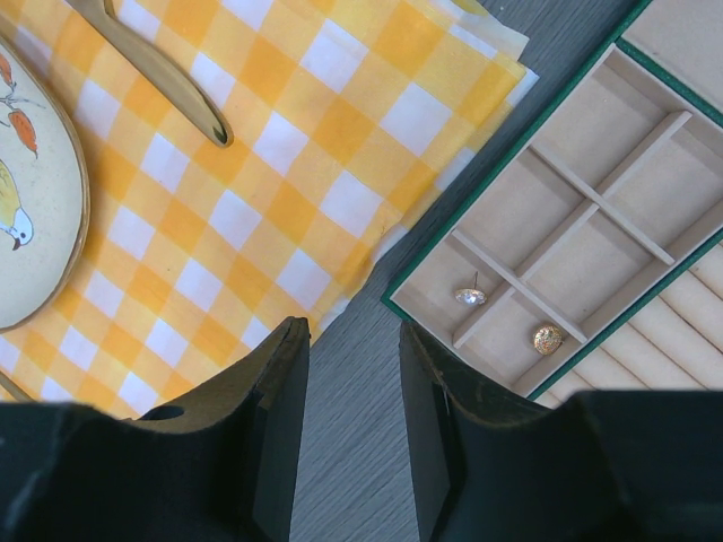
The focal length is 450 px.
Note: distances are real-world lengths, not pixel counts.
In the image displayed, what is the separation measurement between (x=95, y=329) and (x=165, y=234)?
0.303ft

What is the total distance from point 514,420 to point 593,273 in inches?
6.66

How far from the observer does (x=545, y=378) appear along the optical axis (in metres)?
0.211

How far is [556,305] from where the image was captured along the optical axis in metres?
0.217

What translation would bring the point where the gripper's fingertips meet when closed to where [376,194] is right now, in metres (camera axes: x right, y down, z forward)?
(0.010, -0.056, 0.066)

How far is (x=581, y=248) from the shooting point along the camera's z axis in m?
0.208

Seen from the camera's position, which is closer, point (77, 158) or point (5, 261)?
point (77, 158)

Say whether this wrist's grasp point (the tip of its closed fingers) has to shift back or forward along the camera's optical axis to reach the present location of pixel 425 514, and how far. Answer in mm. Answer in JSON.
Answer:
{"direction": "back", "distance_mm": 55}

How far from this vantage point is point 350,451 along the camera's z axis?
0.274 metres

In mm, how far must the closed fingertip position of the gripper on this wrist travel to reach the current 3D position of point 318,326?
98

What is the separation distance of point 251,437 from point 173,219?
0.216 meters

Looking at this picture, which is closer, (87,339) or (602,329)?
(602,329)

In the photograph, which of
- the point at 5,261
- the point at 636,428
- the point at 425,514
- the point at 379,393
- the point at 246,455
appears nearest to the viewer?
the point at 636,428

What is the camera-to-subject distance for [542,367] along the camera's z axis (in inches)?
8.58

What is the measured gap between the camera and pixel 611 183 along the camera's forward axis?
0.611 feet

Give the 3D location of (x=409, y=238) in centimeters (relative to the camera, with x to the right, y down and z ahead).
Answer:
(2.4, -1.8, 23.2)

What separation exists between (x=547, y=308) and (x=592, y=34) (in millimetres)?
122

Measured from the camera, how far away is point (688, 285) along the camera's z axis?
0.619 feet

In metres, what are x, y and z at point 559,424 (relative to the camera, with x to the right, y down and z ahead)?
(0.018, 0.013, 0.039)

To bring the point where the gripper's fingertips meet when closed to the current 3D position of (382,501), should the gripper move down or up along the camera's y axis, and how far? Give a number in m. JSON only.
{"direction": "down", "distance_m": 0.126}

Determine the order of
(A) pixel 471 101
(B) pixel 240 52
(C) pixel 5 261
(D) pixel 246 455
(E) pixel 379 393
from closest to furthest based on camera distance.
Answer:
1. (D) pixel 246 455
2. (A) pixel 471 101
3. (B) pixel 240 52
4. (E) pixel 379 393
5. (C) pixel 5 261

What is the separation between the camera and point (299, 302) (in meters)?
0.242

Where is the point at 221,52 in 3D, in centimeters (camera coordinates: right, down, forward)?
(-7.3, -11.5, 22.8)

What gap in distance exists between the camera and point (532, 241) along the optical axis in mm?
213

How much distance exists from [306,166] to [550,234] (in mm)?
124

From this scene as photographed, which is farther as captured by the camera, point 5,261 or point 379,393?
point 5,261

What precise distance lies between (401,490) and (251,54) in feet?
0.861
